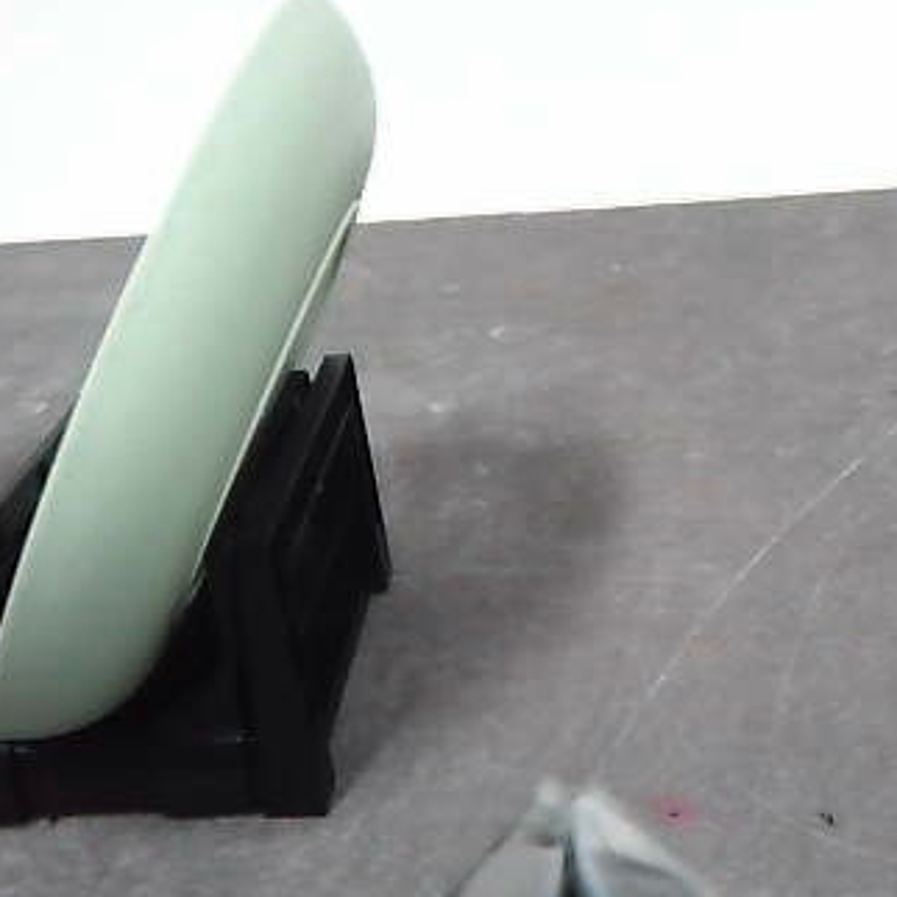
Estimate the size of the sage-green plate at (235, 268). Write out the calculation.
True span ≈ 16.8 cm
Edge pixels: (26, 736), (345, 21)
Span in pixels = sqrt((345 - 26)^2 + (736 - 21)^2) = 783 px
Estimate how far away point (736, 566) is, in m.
0.398
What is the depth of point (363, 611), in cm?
39.3
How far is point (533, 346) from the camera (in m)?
0.564
